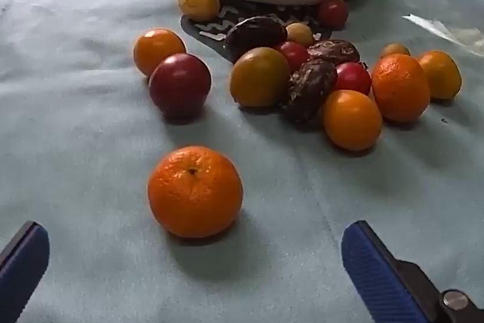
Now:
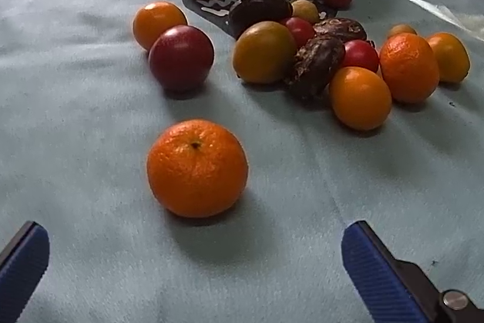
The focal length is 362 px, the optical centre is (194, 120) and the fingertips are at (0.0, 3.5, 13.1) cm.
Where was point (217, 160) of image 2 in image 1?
[213, 185]
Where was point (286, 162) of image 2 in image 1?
[281, 183]
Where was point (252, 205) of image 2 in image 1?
[247, 225]
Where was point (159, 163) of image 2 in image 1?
[159, 188]
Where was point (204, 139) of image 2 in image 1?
[201, 165]
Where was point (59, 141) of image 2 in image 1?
[65, 166]
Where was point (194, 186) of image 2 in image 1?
[192, 209]
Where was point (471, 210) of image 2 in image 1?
[460, 225]
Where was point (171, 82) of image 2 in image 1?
[170, 108]
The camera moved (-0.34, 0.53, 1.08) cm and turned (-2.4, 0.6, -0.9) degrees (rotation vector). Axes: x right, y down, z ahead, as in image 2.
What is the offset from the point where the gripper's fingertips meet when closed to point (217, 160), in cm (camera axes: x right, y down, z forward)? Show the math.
Match in image 1: (213, 185)
Lens distortion: small
With the camera's turn undone = (213, 185) rotated by (2.4, -0.6, 0.9) degrees = (208, 170)
Disparity in y = 170 - 160 = 10 px
Pixels from centre = 170 - 120 = 50 px
Depth = (focal length * move down - pixels from centre * move ahead) / disparity = (362 * 0.53 - 50 * 1.08) / 10 = (191.86 - 54) / 10 = 137.86 / 10 = 13.8 cm
Right of the camera = (x - centre x) * depth / focal length = (217 - 194) * 13.8 / 362 = 0.9 cm
Down from the camera = (y - centre y) * depth / focal length = (160 - 120) * 13.8 / 362 = 1.5 cm
Offset = (right, down, depth) - fingertips = (0.9, 1.5, 13.8) - (0.0, 3.5, 13.1) = (0.9, -2.0, 0.7) cm
Between the fingers? maybe
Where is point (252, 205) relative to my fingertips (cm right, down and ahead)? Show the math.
Match in image 1: (247, 225)
Lens distortion: small
With the camera's turn undone = (247, 225) rotated by (2.4, -0.6, 0.9) degrees = (241, 209)
Disparity in x = 241 - 252 = -11 px
Pixels from centre = 241 - 194 = 47 px
Depth = (focal length * move right - pixels from centre * move ahead) / disparity = (362 * (-0.34) - 47 * 1.08) / (-11) = (-123.08 - 50.76) / (-11) = -173.84 / (-11) = 15.8 cm
Right of the camera = (x - centre x) * depth / focal length = (252 - 194) * 15.8 / 362 = 2.5 cm
Down from the camera = (y - centre y) * depth / focal length = (205 - 120) * 15.8 / 362 = 3.7 cm
Offset = (right, down, depth) - fingertips = (2.5, 3.7, 15.8) - (0.0, 3.5, 13.1) = (2.5, 0.2, 2.7) cm
Between the fingers? no
